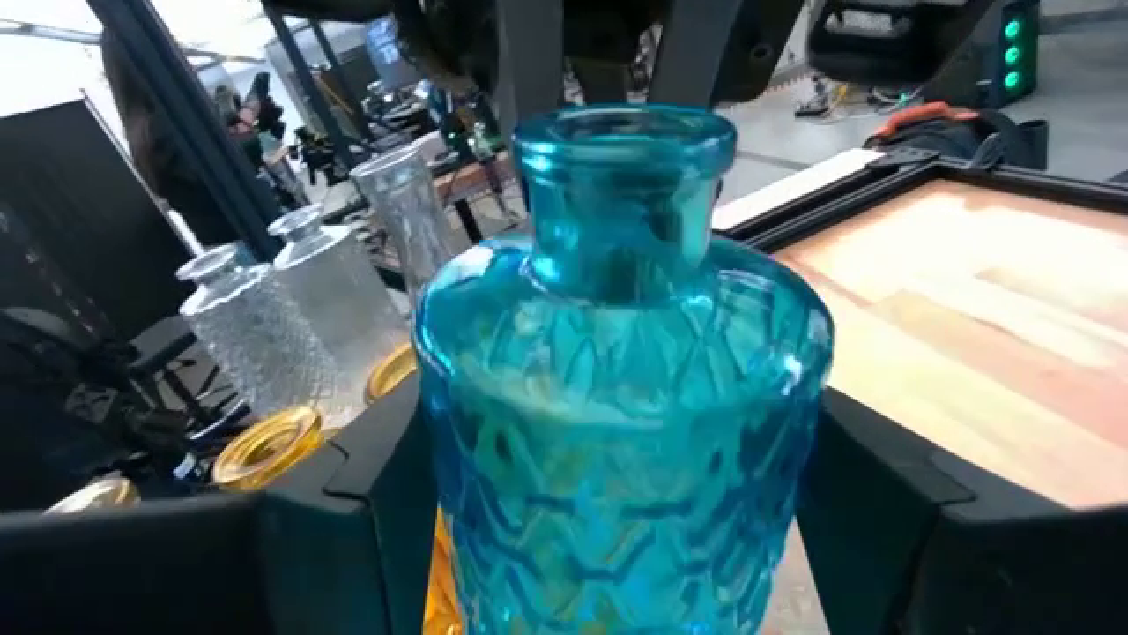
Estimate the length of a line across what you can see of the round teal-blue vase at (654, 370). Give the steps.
True size ≈ 6.2 cm
Opposite edges: (422, 370), (827, 370)
Apparent size = 827 − 422 = 405 px
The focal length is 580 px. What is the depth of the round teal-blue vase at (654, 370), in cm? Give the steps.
Depth = focal length × true size ÷ apparent size = 580 × 6.2 ÷ 405 = 8.9 cm
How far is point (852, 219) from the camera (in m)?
0.672
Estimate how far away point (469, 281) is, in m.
0.094
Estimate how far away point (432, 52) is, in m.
0.149
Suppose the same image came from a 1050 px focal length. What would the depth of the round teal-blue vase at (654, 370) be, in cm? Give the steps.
Depth = focal length × true size ÷ apparent size = 1050 × 6.2 ÷ 405 = 16.1 cm
